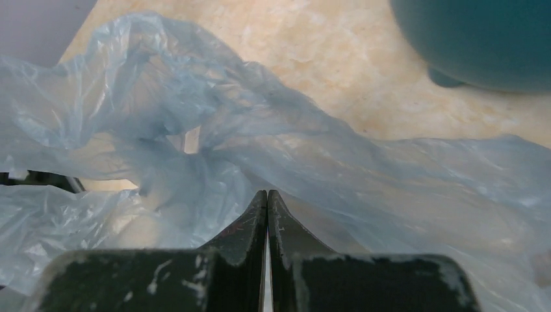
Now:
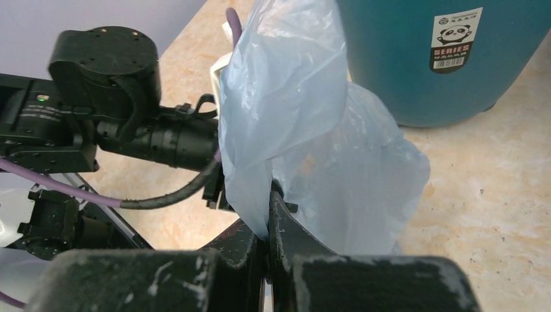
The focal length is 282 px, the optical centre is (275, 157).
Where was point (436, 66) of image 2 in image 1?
out of view
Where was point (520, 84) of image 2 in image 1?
out of view
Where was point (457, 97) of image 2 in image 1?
out of view
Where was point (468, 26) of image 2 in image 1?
out of view
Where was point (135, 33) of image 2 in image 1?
moved
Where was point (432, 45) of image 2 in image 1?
out of view
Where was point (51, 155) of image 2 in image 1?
moved
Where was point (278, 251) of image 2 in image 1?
on the gripper
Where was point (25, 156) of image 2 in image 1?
moved
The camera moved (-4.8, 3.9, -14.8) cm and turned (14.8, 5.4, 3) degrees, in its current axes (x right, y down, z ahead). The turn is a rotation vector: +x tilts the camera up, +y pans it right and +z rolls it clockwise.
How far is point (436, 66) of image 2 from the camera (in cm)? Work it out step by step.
Same point in image 1: out of view, so can't triangulate
Depth by eye ≈ 25.5 cm
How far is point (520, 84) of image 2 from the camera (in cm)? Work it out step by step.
Same point in image 1: out of view, so can't triangulate
Depth by eye ≈ 37.1 cm
